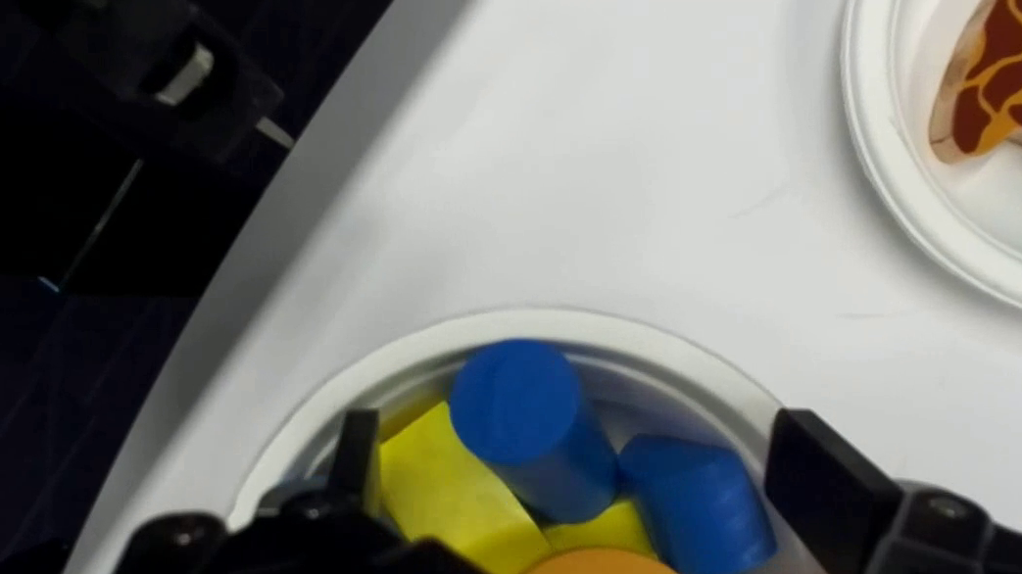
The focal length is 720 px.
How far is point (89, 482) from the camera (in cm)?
101.9
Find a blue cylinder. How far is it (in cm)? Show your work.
Location: (522, 414)
Endpoints: (482, 461), (590, 407)
Apparent size = sqrt((590 - 482)**2 + (461 - 407)**2) = 121 px
Actual size ~ 2.6 cm
Distance = focal length * actual size / apparent size = 720 * 2.6 / 121 = 15.5 cm
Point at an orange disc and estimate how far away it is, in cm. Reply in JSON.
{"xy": [613, 571], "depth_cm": 18.3}
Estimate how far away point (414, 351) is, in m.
0.186
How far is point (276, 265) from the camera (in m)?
0.230
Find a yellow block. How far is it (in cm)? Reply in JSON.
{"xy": [449, 501], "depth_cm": 18.7}
